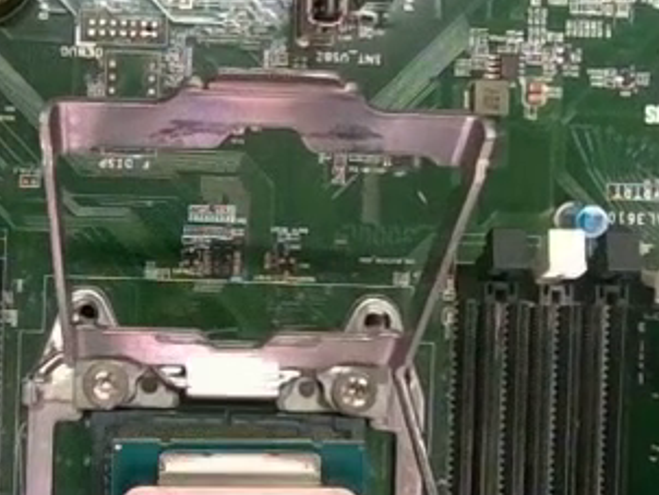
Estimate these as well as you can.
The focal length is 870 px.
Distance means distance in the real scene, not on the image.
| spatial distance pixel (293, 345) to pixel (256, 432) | 0.018 m. |
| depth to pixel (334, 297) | 0.171 m. |
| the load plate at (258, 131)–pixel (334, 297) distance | 0.036 m. |
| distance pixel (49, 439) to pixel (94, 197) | 0.047 m. |
